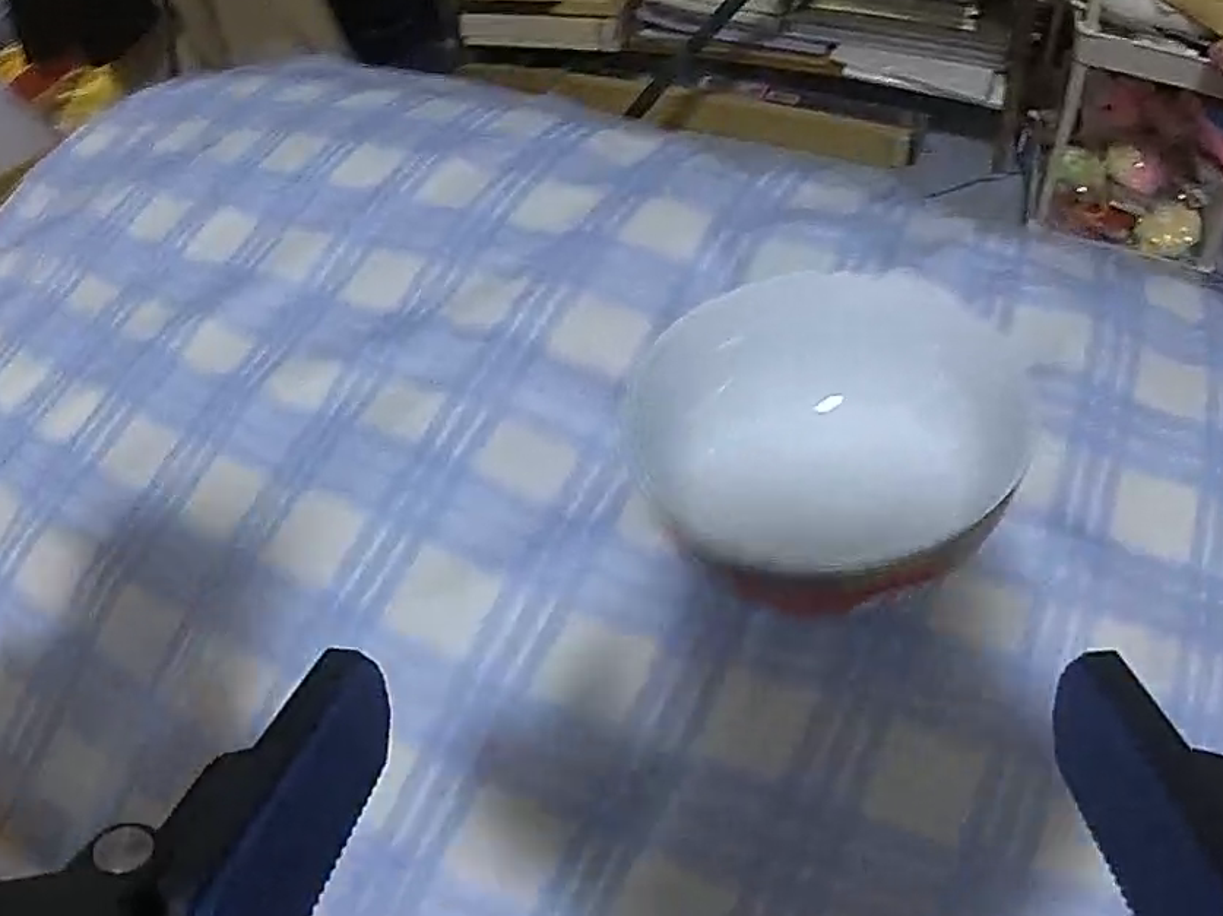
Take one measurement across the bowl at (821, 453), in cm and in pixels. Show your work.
Physical size ≈ 10.9 cm
Opposite edges: (624, 429), (1032, 429)
Size in the image = 1032 - 624 = 408 px
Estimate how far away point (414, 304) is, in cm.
32.7
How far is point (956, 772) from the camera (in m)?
0.224
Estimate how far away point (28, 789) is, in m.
0.215
